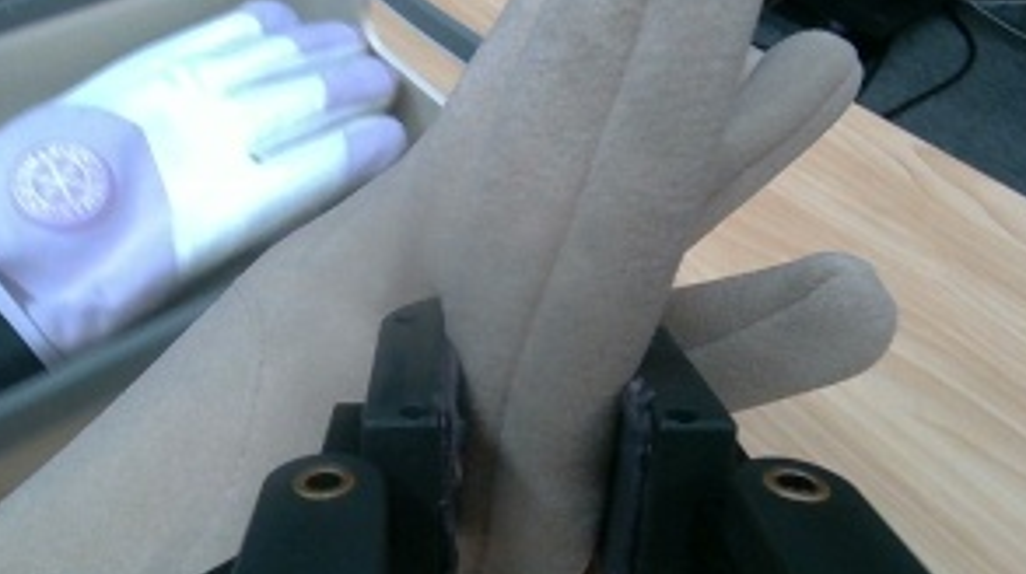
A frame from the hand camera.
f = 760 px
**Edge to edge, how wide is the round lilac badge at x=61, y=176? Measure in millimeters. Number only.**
29

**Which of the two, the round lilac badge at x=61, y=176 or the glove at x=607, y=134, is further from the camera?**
round lilac badge

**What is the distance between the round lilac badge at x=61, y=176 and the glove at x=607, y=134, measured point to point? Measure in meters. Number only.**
0.214

